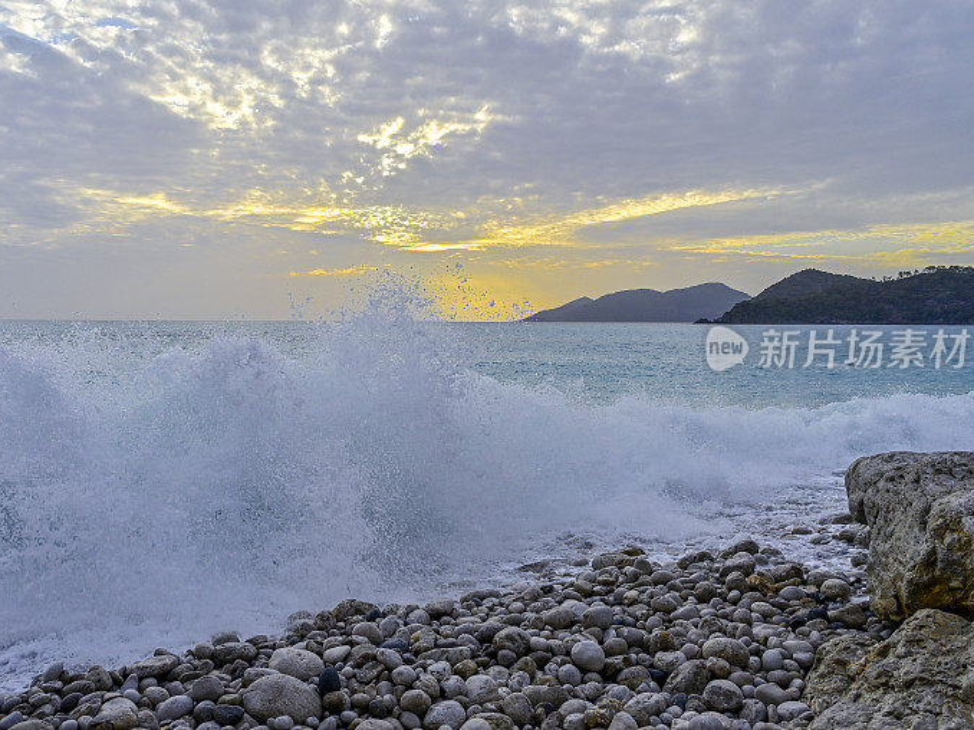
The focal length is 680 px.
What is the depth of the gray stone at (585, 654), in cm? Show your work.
Endpoints: (570, 655), (605, 656)
Physical span ~ 20.0 cm
Span in the image = sqrt((605 - 570)**2 + (656 - 655)**2) = 35 px
Distance = focal length * physical span / span in the image = 680 * 20.0 / 35 = 388.6 cm
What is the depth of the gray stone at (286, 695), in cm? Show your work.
Endpoints: (241, 696), (320, 699)
Physical span ~ 39.1 cm
Span in the image = sqrt((320 - 241)**2 + (699 - 696)**2) = 79 px
Distance = focal length * physical span / span in the image = 680 * 39.1 / 79 = 336.6 cm
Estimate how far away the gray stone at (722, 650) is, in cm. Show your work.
Endpoints: (703, 644), (749, 656)
Physical span ~ 26.5 cm
Span in the image = sqrt((749 - 703)**2 + (656 - 644)**2) = 48 px
Distance = focal length * physical span / span in the image = 680 * 26.5 / 48 = 375.4 cm
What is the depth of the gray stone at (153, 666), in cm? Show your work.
Endpoints: (128, 670), (180, 663)
Physical span ~ 29.5 cm
Span in the image = sqrt((180 - 128)**2 + (670 - 663)**2) = 52 px
Distance = focal length * physical span / span in the image = 680 * 29.5 / 52 = 385.8 cm
